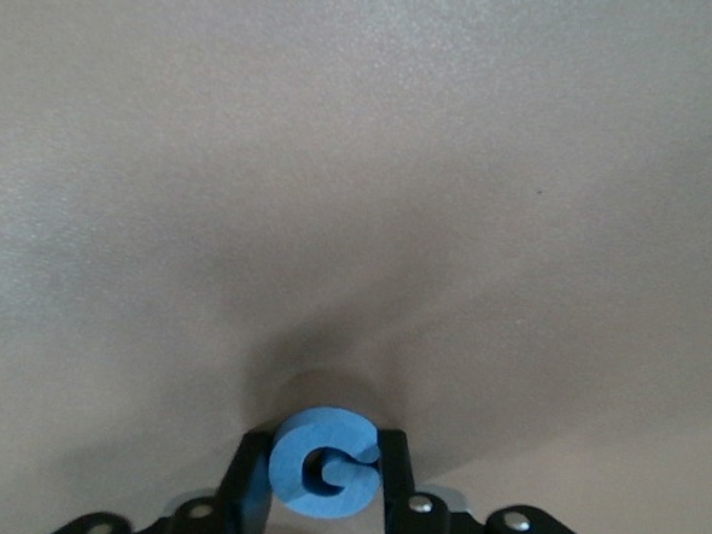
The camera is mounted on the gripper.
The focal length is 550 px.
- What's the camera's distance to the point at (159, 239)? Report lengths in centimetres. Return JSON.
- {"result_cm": 13.9}
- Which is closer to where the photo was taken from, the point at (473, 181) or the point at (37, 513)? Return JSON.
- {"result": "point at (473, 181)"}
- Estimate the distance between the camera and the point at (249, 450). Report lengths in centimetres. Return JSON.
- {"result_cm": 14.5}
